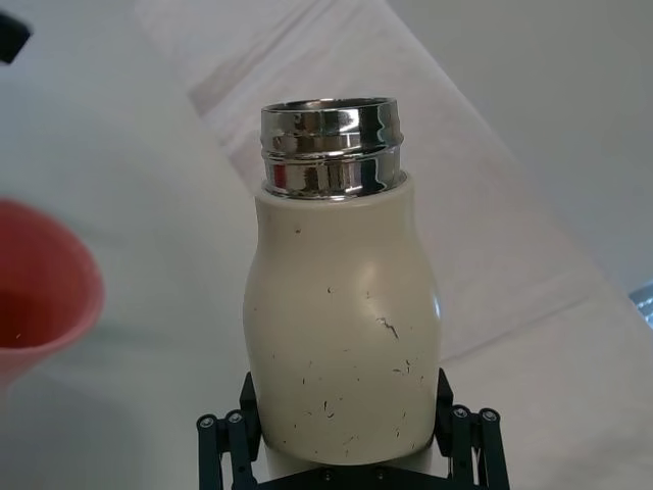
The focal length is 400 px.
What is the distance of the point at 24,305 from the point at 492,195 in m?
0.478

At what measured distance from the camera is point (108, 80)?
449 millimetres

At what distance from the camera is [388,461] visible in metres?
0.138

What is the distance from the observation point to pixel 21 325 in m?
0.178

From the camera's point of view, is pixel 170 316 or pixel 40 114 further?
pixel 40 114

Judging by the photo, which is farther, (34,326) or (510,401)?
(510,401)

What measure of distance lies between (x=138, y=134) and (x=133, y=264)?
7.61 inches

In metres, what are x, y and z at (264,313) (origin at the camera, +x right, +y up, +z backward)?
(-0.021, -0.020, -0.128)

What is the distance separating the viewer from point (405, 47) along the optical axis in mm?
530

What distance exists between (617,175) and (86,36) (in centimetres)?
74.8

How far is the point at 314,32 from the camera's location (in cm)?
56.9

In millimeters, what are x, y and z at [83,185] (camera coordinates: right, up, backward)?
(-195, 52, -314)

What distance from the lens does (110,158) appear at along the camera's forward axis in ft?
1.194

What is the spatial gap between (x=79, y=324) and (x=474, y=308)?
0.460m

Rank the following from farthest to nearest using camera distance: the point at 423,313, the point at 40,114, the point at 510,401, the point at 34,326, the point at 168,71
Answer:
the point at 168,71
the point at 510,401
the point at 40,114
the point at 34,326
the point at 423,313

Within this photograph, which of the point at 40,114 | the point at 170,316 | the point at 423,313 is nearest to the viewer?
the point at 423,313

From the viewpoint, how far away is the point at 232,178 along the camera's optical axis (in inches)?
21.99

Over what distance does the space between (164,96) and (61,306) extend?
1.516 ft

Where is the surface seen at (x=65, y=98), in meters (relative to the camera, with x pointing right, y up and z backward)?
(-0.243, 0.140, -0.365)

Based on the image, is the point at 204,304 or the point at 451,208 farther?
the point at 451,208

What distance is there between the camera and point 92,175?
0.330 m

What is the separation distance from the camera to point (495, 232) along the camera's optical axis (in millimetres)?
501

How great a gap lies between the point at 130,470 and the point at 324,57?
53.6 cm
